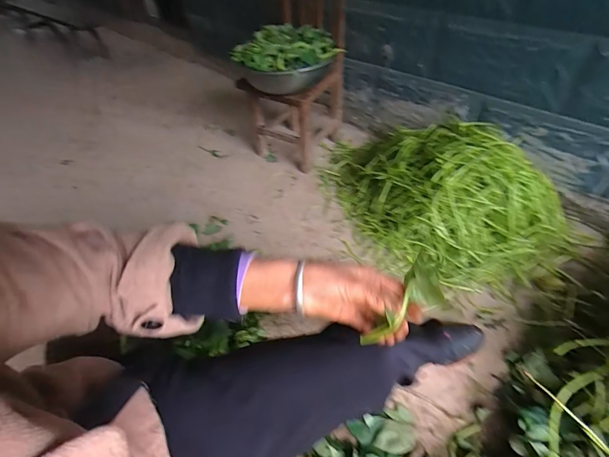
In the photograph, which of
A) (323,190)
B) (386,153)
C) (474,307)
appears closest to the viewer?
(474,307)

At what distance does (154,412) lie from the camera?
0.362 meters

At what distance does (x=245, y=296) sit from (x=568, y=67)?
99.0 centimetres

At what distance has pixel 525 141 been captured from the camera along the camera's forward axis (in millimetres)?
981

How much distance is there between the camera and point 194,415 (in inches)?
14.38

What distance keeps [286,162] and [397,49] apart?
566 mm

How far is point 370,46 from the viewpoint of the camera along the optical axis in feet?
3.712

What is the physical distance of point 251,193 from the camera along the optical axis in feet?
4.103

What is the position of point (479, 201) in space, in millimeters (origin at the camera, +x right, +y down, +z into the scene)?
(483, -74, 902)

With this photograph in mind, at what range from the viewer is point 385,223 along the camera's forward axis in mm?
1048

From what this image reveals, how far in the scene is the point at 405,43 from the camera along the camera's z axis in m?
1.068

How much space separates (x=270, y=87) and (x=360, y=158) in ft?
1.413

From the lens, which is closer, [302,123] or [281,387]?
[281,387]

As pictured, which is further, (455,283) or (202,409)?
(455,283)

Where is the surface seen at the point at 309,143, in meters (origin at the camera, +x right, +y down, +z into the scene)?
(0.021, -0.324, 1.239)

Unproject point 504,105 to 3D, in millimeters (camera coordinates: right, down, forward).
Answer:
(592, -365, 967)

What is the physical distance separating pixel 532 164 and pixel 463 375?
2.245 ft

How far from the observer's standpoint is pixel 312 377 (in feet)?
1.249

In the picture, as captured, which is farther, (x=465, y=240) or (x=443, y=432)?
(x=465, y=240)

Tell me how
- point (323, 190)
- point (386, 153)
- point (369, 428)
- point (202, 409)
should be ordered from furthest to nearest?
point (323, 190) → point (386, 153) → point (369, 428) → point (202, 409)

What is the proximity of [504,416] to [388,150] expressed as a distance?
2.544 ft

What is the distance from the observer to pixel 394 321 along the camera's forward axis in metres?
0.334

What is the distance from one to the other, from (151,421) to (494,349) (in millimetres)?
773
